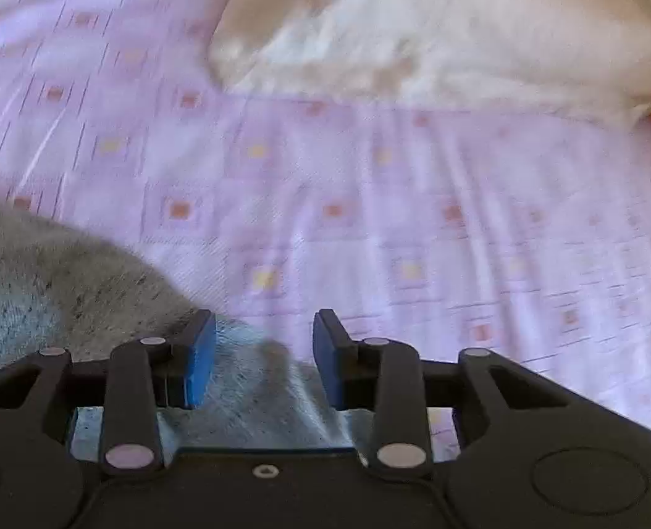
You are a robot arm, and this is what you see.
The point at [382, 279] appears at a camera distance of 0.24 m.
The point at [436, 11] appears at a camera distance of 0.32 m.
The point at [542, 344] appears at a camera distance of 0.26 m.
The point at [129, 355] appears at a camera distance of 0.09 m.
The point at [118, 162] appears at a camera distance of 0.22 m.
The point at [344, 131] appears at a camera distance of 0.28 m.
